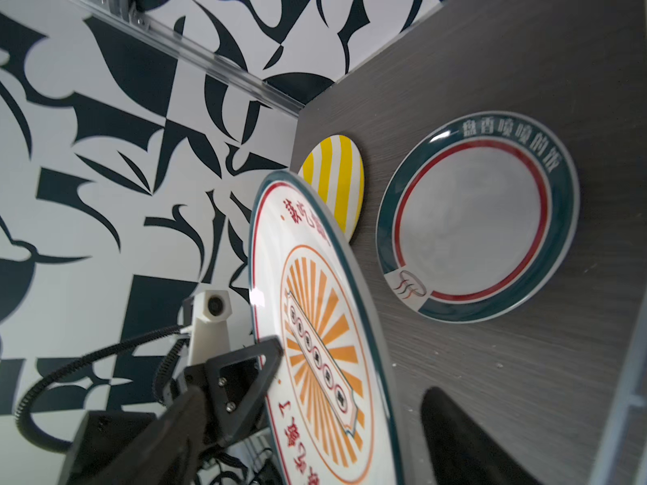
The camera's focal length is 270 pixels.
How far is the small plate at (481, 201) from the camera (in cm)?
28.4
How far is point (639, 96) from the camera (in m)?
0.199
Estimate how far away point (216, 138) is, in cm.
66.8
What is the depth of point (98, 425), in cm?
24.0
